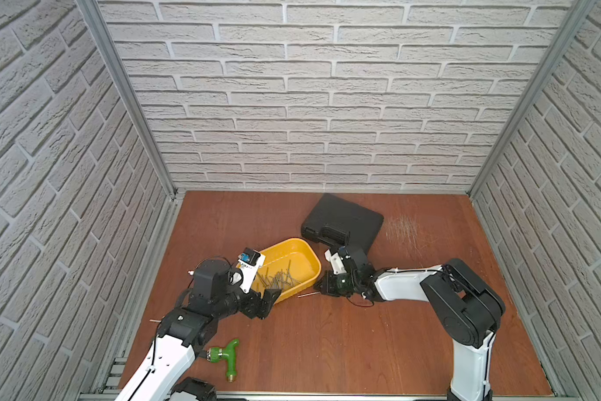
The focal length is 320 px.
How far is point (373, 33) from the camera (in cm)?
82.8
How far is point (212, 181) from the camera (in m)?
1.24
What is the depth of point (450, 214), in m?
1.17
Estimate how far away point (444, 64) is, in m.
0.90
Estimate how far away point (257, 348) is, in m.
0.86
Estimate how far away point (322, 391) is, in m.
0.79
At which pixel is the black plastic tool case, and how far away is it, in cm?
(335, 221), 108.6 cm
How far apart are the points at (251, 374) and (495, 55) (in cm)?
108.2
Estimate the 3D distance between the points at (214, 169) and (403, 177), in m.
0.72
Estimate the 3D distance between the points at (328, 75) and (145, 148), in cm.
65.4
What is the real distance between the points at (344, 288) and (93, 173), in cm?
71.5
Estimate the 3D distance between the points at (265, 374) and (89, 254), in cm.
54.3
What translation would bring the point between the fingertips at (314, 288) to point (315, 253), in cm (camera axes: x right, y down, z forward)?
0.4, -10.8, 0.6
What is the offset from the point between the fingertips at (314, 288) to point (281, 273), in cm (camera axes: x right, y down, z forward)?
-10.4, -4.1, 2.5
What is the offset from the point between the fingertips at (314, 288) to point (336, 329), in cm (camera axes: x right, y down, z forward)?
6.3, 10.3, -6.9
